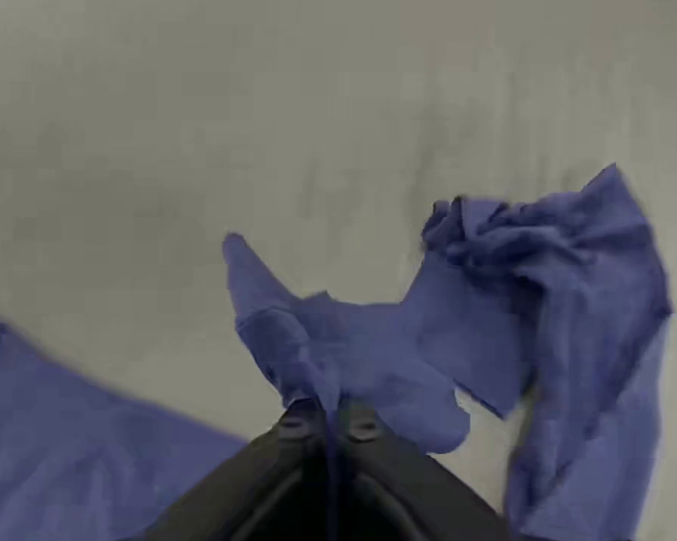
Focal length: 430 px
whats closer to the camera the point at 540,117 or the point at 617,215 Answer: It's the point at 617,215.
What's the camera depth reading for the point at 329,165 (cm)? Answer: I'd estimate 27.9 centimeters.
The point at 88,207 farther than the point at 528,268 by (cm)? Answer: Roughly 12.7 centimeters farther from the camera.
If you measured straight from the point at 540,117 to the point at 78,368 with a ruler, what would you get (cm)? Answer: It's about 36.8 centimeters.
The point at 321,87 vs the point at 78,368: is the first one nearer the camera? Answer: No
Let me check the distance from the point at 329,165 to the point at 321,87. [cm] Answer: It comes to 7.2 centimeters.
